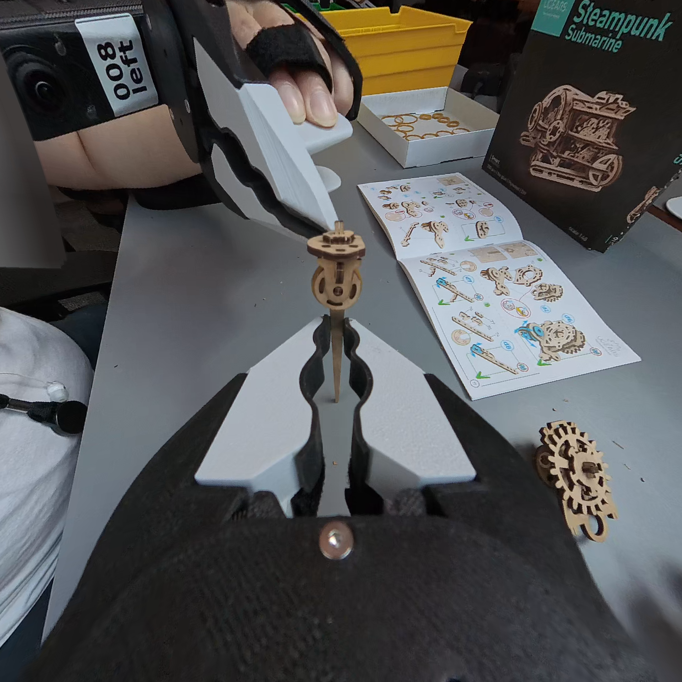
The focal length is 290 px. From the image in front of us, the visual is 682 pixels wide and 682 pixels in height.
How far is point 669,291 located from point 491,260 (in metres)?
0.16

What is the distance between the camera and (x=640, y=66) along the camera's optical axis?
22.1 cm

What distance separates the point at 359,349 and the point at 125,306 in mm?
245

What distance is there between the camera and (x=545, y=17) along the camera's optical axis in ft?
0.89

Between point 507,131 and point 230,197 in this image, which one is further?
point 507,131

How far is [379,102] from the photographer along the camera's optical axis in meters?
0.48

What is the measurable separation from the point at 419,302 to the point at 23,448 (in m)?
0.35

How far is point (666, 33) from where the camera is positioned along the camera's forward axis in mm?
204

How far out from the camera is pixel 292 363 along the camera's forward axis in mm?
99

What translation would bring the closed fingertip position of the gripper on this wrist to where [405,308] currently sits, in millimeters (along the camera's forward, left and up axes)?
(97, -58, 16)

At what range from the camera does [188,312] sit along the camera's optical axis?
247 mm

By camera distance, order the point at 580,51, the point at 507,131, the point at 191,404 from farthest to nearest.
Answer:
the point at 507,131, the point at 580,51, the point at 191,404

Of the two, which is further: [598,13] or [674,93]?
[598,13]

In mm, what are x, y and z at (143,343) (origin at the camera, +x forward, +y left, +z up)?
(228, 157, -2)

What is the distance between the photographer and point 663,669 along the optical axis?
127mm

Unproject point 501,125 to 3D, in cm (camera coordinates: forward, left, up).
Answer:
(34.9, -19.6, 26.2)

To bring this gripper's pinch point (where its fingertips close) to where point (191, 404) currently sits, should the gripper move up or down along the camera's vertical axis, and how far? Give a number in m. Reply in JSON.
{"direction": "down", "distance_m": 0.057}

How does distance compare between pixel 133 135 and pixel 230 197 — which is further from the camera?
pixel 133 135

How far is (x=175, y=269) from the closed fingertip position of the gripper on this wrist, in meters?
0.21

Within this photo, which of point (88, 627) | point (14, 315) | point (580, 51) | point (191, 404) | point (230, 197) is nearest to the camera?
point (88, 627)

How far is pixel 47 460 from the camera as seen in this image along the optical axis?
0.25m

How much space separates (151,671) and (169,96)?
0.783ft

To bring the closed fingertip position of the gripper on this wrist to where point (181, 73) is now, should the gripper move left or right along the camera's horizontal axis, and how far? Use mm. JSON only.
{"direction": "left", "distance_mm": 76}

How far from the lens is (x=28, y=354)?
0.27m

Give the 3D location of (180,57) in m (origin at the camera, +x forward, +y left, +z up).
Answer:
(0.134, 0.075, 0.133)

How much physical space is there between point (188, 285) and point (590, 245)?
400mm

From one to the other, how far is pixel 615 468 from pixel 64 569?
314mm
